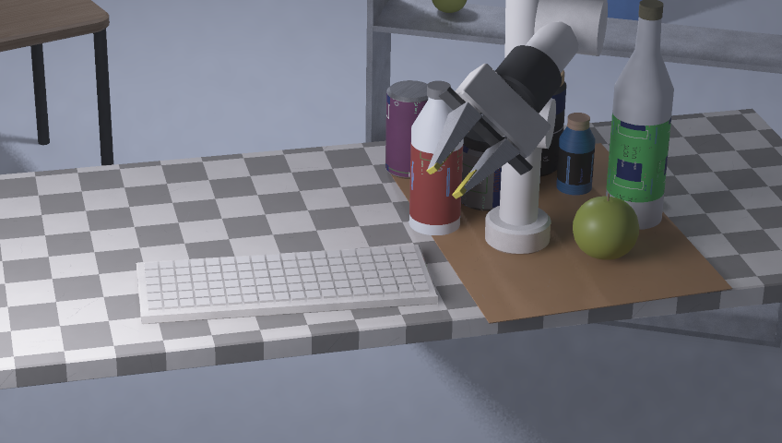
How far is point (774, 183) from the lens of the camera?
8.586 ft

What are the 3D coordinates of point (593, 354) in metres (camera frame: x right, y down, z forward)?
(0.403, 0.265, 3.777)

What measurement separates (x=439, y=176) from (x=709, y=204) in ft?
1.29

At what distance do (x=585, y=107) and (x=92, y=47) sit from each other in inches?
52.75

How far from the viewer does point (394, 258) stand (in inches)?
93.49

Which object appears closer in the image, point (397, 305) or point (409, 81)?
point (397, 305)

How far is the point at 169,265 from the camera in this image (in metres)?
2.35

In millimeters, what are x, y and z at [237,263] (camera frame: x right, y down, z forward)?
(-191, 52, 2358)

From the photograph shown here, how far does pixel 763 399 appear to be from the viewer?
364.6 cm

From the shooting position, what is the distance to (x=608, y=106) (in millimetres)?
4831

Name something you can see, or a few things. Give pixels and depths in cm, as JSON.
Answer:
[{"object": "bottle", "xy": [575, 156], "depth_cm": 254.4}]

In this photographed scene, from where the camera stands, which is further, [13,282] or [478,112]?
[13,282]

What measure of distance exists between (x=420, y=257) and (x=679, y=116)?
1.989 feet

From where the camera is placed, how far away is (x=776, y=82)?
16.349ft

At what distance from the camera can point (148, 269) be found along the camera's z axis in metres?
2.34

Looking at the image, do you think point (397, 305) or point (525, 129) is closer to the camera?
point (525, 129)

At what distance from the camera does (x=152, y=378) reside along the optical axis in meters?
3.67

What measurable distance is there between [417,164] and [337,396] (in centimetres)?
127.5
